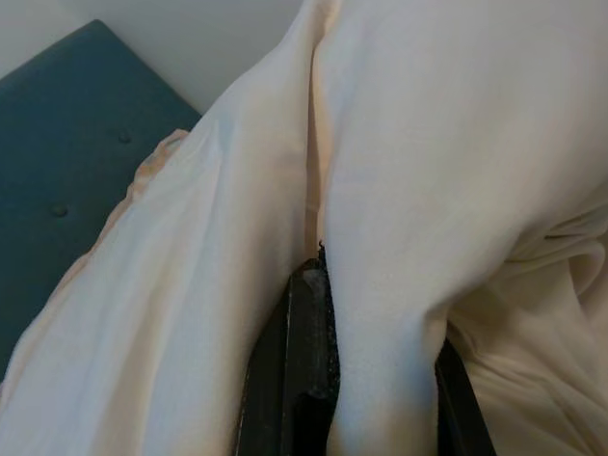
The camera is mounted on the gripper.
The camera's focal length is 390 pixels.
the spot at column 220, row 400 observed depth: 0.069 metres
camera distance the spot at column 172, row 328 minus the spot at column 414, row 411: 0.023 metres
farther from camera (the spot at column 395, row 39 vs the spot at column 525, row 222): The spot at column 395, row 39
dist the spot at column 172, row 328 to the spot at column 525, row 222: 0.071 metres
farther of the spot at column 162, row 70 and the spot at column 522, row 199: The spot at column 162, row 70
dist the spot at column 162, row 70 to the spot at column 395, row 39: 0.962 metres
